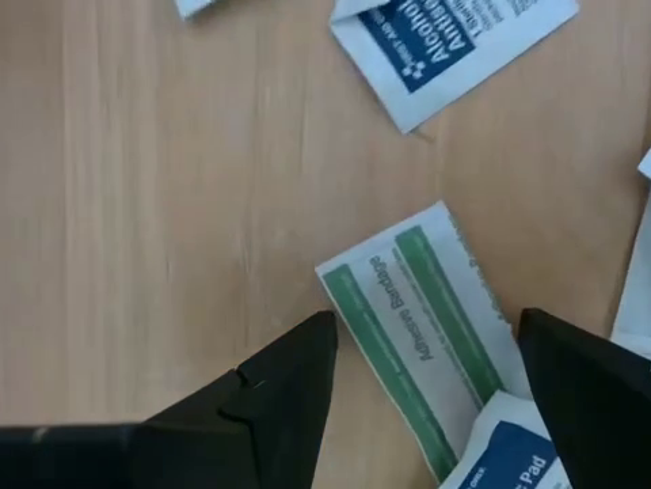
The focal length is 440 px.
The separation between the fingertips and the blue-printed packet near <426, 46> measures 2.5in.
